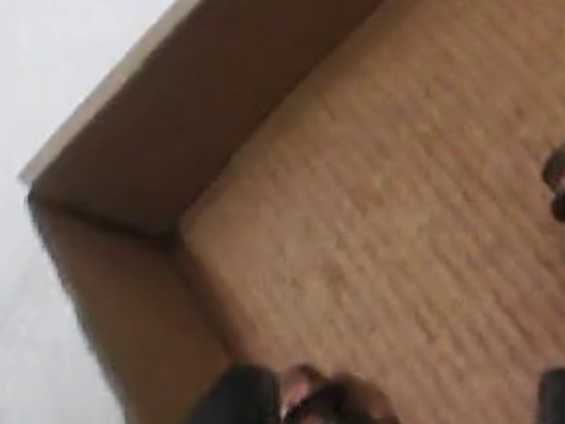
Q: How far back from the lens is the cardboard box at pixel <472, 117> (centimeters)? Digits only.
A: 22.5
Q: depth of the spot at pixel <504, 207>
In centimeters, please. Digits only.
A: 21.6
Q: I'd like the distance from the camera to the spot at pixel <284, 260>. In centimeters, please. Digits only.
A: 24.5
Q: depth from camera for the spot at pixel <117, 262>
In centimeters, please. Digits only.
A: 24.0
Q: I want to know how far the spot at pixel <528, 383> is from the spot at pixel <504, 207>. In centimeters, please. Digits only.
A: 4.0
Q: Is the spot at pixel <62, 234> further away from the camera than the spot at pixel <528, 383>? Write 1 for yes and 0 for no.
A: 1
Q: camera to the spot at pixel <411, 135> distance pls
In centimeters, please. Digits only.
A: 23.3
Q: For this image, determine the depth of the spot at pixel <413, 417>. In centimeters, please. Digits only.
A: 21.7
